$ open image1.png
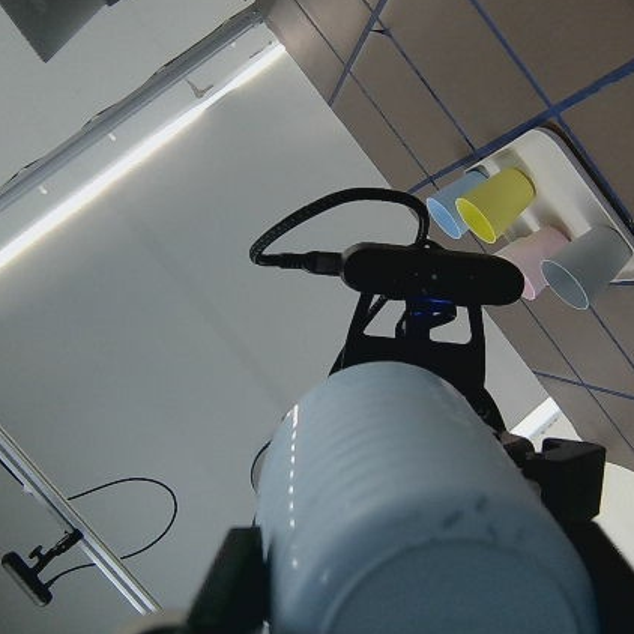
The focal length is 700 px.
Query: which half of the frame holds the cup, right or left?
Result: right
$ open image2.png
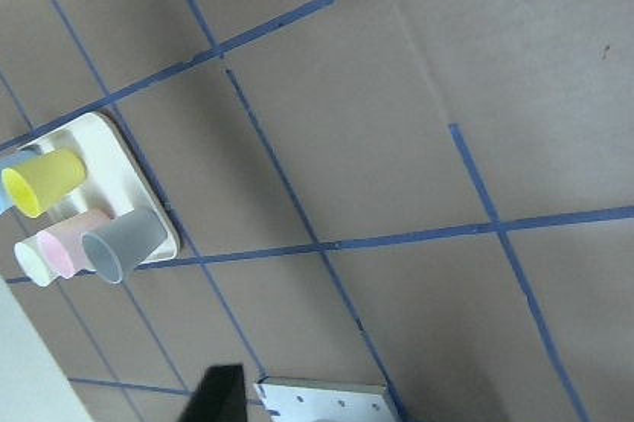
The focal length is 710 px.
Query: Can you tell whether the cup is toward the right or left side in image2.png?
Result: left
